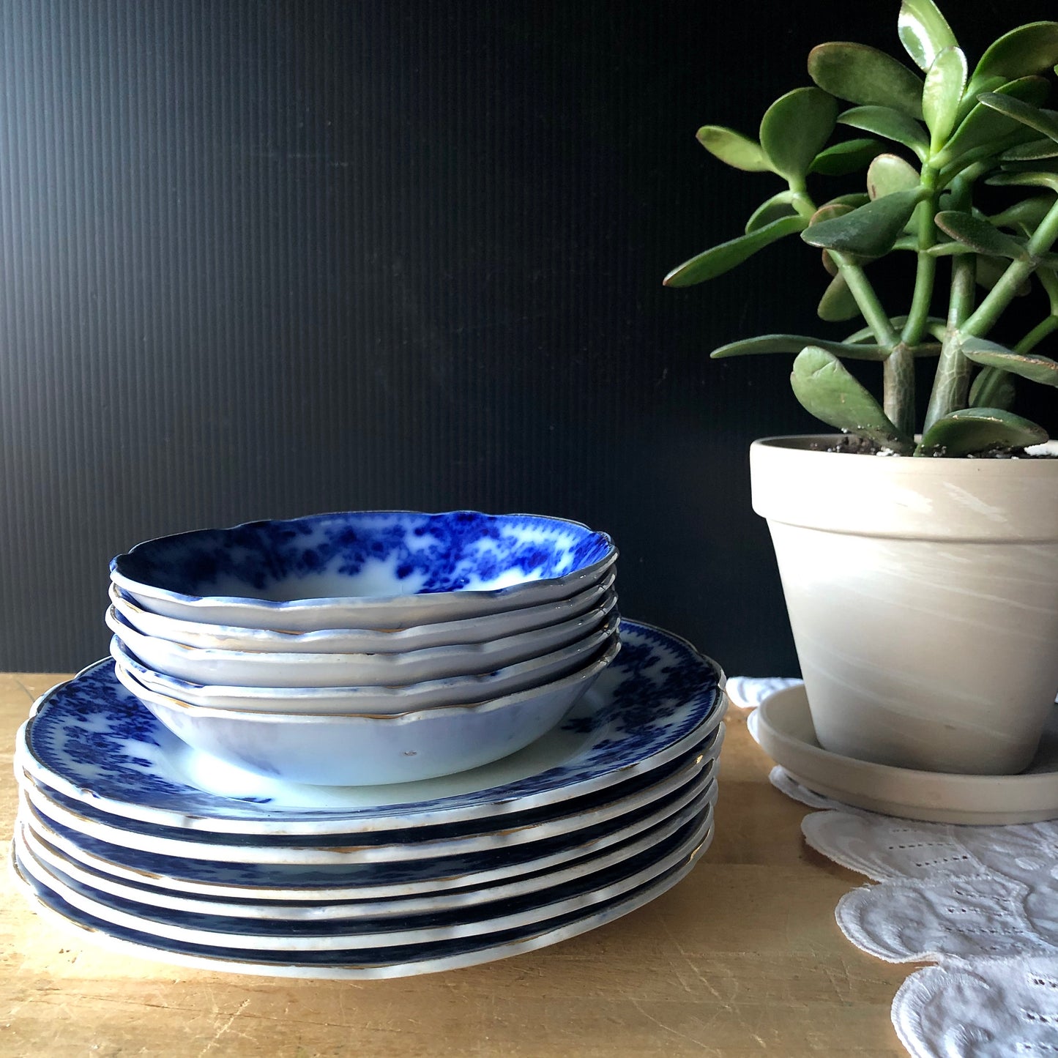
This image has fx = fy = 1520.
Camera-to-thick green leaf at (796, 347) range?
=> 48.1 centimetres
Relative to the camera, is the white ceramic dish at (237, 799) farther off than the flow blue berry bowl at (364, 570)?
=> no
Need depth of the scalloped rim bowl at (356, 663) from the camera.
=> 35.8 centimetres
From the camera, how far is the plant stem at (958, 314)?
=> 48.1 centimetres
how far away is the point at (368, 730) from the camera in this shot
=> 36.3 centimetres
